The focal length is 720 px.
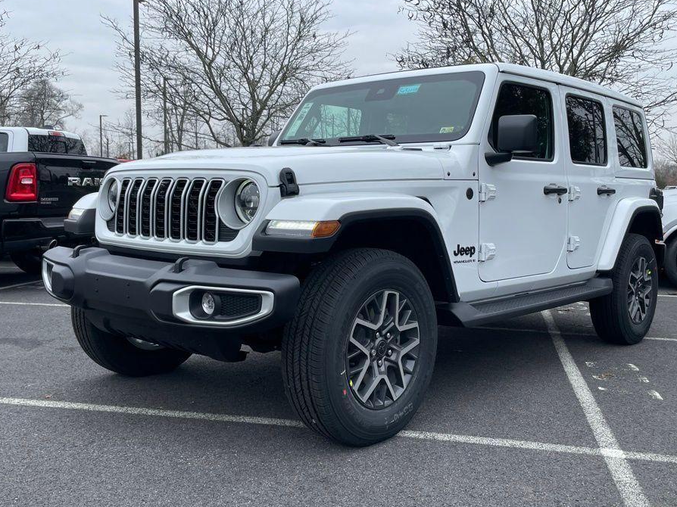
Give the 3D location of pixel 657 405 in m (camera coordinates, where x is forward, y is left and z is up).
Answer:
(4.11, -1.82, -0.87)

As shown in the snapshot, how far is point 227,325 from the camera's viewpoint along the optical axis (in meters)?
2.99

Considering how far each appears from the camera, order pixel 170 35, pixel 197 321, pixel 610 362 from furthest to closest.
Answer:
pixel 170 35 > pixel 610 362 > pixel 197 321

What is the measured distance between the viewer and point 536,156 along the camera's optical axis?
466 centimetres

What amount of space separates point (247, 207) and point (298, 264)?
1.20 ft

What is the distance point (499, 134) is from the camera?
157 inches

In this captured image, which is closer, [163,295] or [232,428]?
[163,295]

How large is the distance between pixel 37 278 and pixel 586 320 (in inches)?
264

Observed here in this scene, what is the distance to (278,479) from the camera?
3074 mm

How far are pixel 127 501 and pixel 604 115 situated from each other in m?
4.45

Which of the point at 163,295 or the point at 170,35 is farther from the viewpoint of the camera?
the point at 170,35

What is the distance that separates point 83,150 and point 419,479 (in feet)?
31.1

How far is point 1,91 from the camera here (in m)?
19.1

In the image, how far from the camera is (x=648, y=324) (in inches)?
230

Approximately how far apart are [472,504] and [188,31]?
1777 cm

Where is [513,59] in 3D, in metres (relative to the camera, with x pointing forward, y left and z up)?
(15.86, -3.89, 4.31)

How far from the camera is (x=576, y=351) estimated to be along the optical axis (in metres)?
5.49

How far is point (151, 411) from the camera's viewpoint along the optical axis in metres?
3.96

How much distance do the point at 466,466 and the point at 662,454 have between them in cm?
97

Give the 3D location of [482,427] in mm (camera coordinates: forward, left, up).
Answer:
(3724, -746, -898)

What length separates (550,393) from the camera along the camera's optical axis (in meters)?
4.35

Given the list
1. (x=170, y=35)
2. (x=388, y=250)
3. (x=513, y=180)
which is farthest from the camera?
(x=170, y=35)
